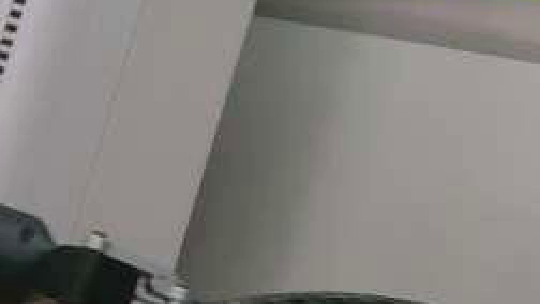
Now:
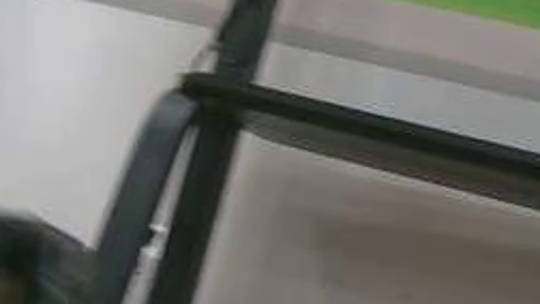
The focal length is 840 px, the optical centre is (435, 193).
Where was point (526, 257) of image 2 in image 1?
out of view
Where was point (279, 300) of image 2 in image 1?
out of view
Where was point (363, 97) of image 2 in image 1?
out of view
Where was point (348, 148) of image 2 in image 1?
out of view
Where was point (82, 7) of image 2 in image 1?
out of view
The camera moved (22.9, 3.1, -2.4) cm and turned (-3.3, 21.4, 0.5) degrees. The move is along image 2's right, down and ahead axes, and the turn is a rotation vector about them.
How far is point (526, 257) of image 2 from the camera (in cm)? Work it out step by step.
Same point in image 1: out of view, so can't triangulate
Depth by eye ≈ 96.7 cm
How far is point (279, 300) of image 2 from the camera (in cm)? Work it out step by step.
Same point in image 1: out of view, so can't triangulate
Depth by eye ≈ 100.0 cm
